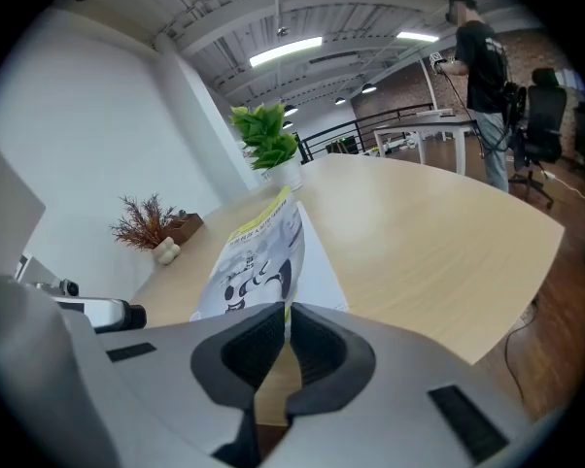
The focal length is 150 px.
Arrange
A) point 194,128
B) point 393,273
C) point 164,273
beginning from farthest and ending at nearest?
1. point 194,128
2. point 164,273
3. point 393,273

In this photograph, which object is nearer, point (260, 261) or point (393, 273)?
point (393, 273)

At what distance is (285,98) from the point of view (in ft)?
12.647

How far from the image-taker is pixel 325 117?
4.399 meters

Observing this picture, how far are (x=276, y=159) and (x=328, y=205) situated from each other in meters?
0.230

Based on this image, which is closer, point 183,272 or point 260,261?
point 260,261

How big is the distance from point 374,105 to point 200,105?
5.219 m

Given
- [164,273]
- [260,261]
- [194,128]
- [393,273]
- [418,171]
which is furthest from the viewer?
[194,128]

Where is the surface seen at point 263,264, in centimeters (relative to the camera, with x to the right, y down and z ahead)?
(-3.6, 3.9, 17.9)

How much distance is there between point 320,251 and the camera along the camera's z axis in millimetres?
169

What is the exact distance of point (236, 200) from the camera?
84.6 centimetres

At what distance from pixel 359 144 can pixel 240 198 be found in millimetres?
3768

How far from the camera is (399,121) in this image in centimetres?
115.4

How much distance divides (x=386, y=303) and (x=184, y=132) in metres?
1.757

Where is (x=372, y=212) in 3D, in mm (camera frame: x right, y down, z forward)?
(120, -32, 204)

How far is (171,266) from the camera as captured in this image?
1.369 ft

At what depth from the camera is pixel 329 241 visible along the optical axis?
194 mm

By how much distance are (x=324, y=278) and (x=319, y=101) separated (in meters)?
6.252

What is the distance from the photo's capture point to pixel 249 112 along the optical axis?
31.5 cm

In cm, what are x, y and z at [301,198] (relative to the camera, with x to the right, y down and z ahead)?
(2.4, -9.2, 37.4)

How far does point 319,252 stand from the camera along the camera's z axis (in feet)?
0.552

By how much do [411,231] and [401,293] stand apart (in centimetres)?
8.2

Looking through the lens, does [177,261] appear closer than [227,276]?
No
